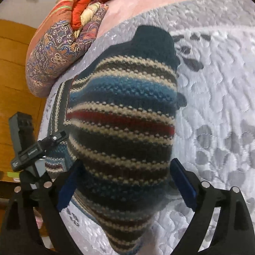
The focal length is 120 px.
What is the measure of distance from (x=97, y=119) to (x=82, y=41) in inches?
15.47

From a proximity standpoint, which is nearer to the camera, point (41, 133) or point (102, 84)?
point (102, 84)

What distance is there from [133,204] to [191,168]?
0.249 ft

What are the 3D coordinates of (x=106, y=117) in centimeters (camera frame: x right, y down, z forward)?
(-1.7, -0.9, 9.9)

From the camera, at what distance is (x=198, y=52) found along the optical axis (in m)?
0.125

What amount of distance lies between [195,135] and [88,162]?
11.6cm

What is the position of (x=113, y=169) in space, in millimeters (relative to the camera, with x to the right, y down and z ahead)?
(-11, 33, 91)

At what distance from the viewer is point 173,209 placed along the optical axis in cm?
11.7

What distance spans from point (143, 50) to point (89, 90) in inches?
2.76

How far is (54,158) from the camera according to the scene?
189mm

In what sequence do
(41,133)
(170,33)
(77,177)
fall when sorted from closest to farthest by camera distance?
(77,177) → (170,33) → (41,133)

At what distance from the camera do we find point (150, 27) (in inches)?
4.39

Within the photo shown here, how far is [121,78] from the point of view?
0.102 meters

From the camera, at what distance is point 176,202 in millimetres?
118

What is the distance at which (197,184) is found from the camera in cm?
7.0

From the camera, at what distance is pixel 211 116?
4.37 inches

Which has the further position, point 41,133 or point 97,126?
point 41,133
